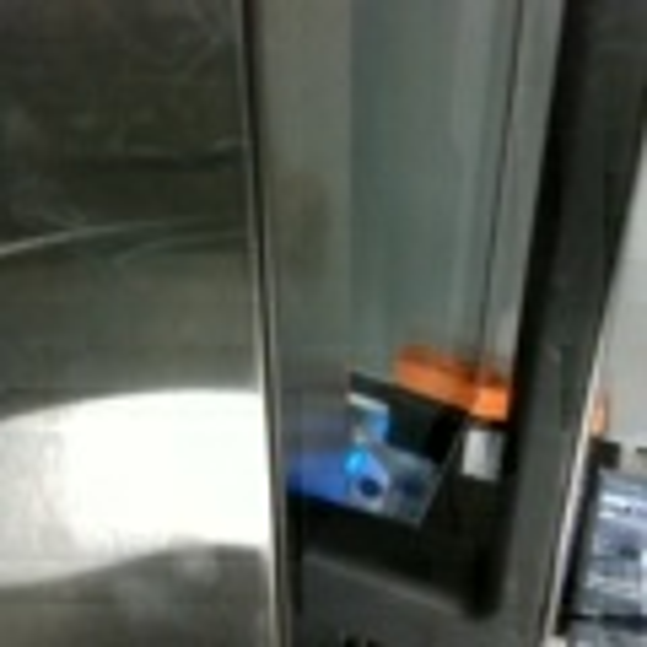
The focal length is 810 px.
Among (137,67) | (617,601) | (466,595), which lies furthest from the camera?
(617,601)

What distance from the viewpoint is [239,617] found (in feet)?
0.501

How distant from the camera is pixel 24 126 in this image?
0.113 meters

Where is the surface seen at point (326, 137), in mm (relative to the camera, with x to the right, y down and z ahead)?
(-4, -33, 127)

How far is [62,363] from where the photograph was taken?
0.131m

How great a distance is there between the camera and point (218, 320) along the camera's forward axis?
0.397ft

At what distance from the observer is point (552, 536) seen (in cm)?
12.9

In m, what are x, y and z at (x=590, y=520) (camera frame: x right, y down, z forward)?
(0.153, 0.109, 0.522)

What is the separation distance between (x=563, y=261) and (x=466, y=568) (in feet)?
0.219

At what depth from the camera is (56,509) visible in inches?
5.84

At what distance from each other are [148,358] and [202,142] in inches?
1.43

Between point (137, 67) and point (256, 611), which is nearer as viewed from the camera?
point (137, 67)

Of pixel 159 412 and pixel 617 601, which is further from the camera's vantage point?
pixel 617 601

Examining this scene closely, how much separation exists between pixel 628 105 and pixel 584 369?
3.5 cm

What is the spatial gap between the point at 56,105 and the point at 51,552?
8.5cm

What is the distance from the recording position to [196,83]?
104mm

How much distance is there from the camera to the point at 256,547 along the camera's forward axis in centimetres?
14.4

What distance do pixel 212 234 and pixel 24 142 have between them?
0.093 ft

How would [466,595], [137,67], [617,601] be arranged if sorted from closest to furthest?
1. [137,67]
2. [466,595]
3. [617,601]

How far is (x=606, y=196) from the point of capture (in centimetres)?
9.9

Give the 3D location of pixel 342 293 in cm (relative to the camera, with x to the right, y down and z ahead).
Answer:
(-0.1, -1.0, 15.0)

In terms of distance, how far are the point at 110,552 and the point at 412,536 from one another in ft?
0.183
